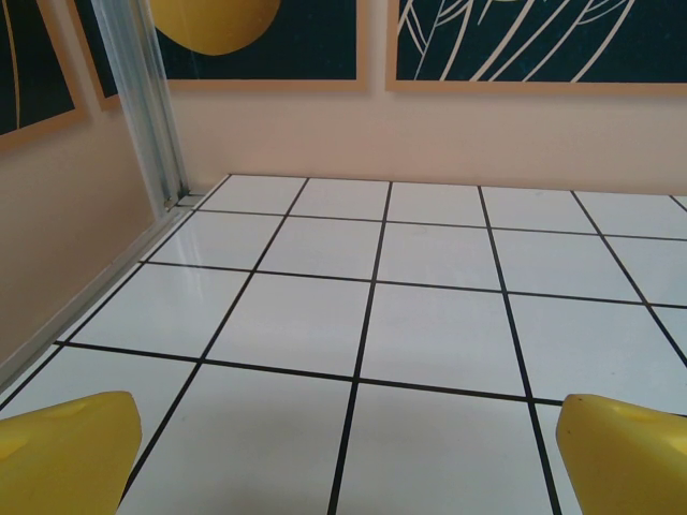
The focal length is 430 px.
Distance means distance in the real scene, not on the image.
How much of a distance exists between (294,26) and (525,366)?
38.5cm

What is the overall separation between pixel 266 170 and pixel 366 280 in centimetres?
25.0

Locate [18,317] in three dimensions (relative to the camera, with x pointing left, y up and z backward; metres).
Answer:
(0.254, -0.045, -0.331)

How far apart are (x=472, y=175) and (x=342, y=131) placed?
0.515 ft

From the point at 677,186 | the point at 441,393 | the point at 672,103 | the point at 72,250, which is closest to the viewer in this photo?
the point at 441,393

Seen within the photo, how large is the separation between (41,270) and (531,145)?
49.1 centimetres

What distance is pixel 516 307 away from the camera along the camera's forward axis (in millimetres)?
306

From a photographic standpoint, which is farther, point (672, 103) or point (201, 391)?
point (672, 103)

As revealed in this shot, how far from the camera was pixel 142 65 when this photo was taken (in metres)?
0.456

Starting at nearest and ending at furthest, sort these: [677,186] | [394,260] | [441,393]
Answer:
[441,393] → [394,260] → [677,186]

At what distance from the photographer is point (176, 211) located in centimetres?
47.5

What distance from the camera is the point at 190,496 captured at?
7.80 inches

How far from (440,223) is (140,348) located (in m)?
0.283

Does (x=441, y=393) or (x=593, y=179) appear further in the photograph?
(x=593, y=179)

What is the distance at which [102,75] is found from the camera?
0.429 metres

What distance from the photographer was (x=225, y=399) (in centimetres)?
24.5

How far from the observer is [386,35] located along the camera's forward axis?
42.4 cm

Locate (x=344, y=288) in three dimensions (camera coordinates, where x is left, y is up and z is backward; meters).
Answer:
(-0.002, -0.022, -0.331)

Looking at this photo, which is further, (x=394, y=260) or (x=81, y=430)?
(x=394, y=260)

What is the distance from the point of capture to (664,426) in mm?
72

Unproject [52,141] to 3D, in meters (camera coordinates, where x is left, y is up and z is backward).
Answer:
(0.256, 0.105, -0.371)

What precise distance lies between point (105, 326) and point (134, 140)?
265 millimetres

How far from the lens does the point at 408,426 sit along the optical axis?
0.744 ft
